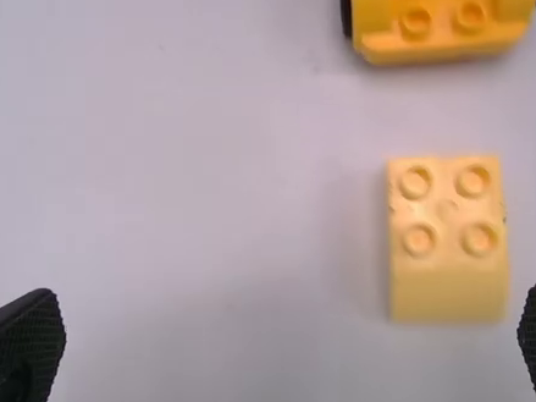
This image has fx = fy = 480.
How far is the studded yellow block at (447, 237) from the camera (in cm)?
13.5
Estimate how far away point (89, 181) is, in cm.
16.9
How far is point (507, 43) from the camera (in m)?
0.146
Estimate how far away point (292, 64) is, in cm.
17.1
